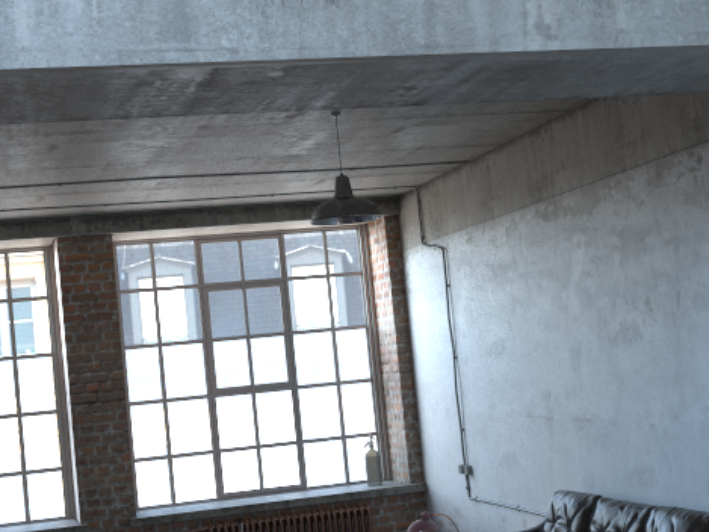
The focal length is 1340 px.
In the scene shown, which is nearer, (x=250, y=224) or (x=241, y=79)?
(x=241, y=79)

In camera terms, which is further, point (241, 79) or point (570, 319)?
point (570, 319)

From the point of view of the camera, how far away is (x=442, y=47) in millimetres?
5741

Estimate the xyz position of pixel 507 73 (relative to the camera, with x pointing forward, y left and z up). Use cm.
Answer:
(627, -71, 90)

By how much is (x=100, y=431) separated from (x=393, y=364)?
10.5ft

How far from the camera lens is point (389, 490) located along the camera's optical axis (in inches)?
551

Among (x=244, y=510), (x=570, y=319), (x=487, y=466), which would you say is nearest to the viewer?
(x=570, y=319)

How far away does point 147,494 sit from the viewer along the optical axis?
1421cm

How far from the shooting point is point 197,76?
570 centimetres

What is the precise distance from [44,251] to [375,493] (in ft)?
14.2

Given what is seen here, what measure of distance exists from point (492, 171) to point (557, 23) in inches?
230

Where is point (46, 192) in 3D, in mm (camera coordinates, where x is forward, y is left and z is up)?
(11693, 2691, 639)

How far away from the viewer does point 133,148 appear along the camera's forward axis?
997cm

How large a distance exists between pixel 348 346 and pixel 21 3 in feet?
32.5

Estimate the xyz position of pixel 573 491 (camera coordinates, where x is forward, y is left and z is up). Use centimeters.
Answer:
(994, -163, -168)

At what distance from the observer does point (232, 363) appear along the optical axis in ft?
47.8

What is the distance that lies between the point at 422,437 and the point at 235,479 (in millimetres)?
2099

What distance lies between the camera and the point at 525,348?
11271mm

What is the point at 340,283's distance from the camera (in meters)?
15.0

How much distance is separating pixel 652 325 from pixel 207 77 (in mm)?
4436

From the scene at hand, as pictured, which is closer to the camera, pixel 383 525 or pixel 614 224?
pixel 614 224

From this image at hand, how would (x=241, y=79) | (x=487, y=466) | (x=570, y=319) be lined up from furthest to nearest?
1. (x=487, y=466)
2. (x=570, y=319)
3. (x=241, y=79)

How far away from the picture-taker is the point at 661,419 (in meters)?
9.07
